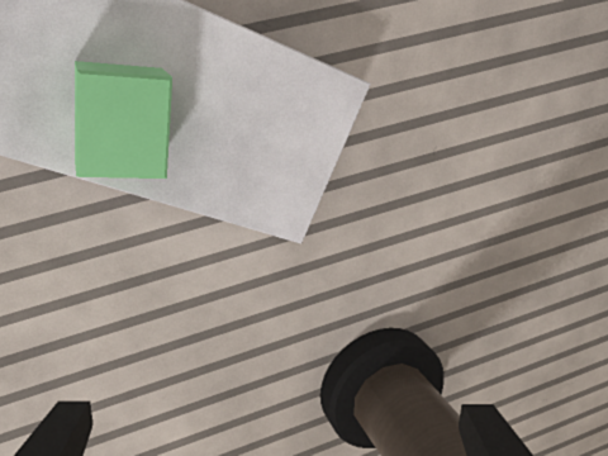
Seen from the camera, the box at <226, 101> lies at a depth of twelve inches.
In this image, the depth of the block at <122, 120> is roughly ten inches.
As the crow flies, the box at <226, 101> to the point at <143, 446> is nine inches.
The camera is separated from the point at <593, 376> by twenty-one inches.
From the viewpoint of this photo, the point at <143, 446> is sixteen inches away.
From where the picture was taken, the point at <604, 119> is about seventeen inches away.
